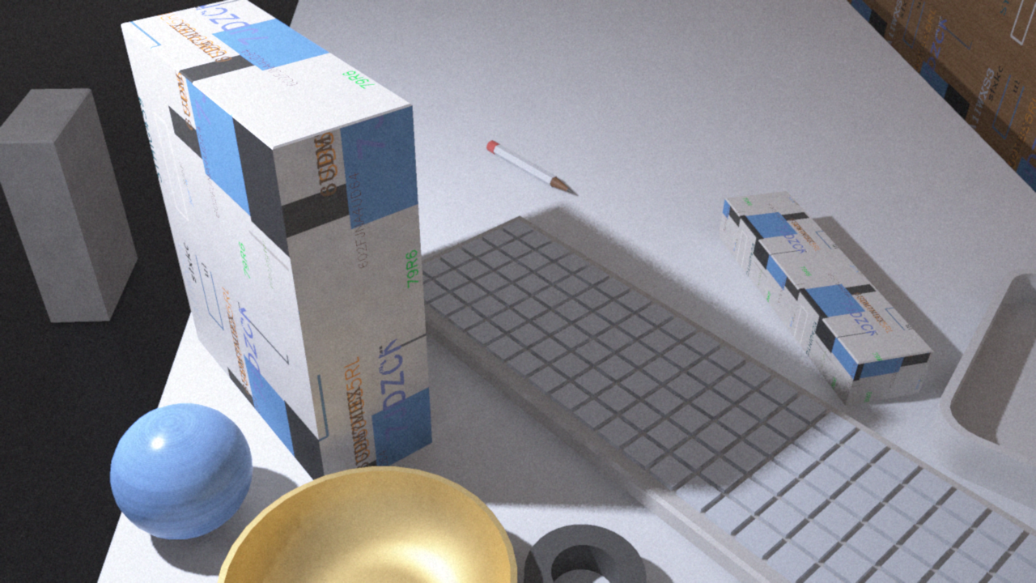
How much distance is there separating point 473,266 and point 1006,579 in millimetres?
361

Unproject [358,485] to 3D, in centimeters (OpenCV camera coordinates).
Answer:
(-8.0, 9.7, 47.0)

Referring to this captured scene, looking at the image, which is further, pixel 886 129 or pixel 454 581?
pixel 886 129

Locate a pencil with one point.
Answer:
(526,166)

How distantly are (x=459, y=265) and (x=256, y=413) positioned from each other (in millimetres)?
172

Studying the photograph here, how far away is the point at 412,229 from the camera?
0.44 metres

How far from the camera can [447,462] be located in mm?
521

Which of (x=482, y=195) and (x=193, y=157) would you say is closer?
(x=193, y=157)

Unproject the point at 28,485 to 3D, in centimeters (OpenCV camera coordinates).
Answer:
(-85.4, 33.8, 164.5)

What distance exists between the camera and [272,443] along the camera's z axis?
0.53m

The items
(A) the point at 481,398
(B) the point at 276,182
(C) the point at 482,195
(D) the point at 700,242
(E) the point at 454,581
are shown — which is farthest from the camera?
(C) the point at 482,195

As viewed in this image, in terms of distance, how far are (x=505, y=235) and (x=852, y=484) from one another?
11.64 inches

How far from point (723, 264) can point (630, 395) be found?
0.588 feet

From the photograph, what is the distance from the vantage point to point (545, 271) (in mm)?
639

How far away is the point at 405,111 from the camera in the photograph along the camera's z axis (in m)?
0.41

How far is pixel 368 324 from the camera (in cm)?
45.5

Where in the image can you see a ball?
[181,471]

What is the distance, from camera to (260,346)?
1.622ft

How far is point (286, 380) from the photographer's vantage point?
1.568ft
